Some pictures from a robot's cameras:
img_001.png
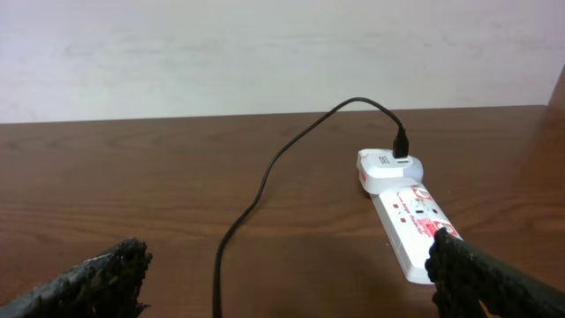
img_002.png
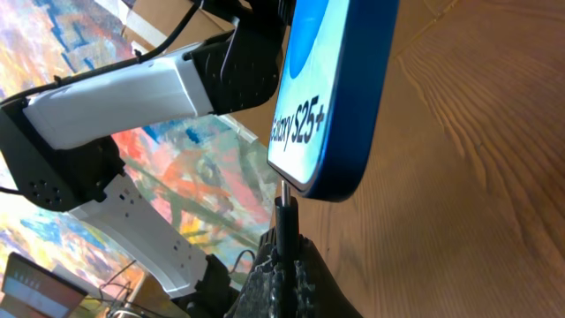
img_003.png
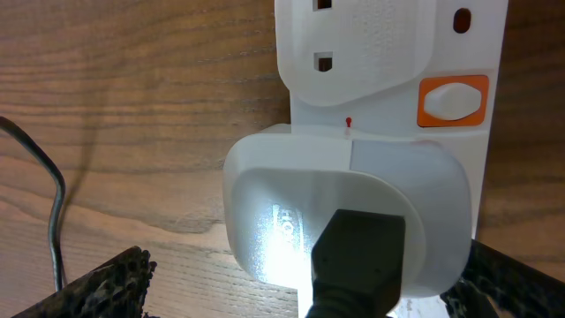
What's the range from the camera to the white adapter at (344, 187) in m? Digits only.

0.069

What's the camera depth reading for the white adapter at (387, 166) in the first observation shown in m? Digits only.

0.329

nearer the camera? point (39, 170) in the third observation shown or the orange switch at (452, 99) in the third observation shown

orange switch at (452, 99) in the third observation shown

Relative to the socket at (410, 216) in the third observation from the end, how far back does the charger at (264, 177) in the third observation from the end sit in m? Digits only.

0.102

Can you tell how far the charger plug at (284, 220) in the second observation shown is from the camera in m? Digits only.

0.084

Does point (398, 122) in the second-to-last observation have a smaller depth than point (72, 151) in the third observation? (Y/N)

N

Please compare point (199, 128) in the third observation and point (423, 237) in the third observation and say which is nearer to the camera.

point (423, 237) in the third observation

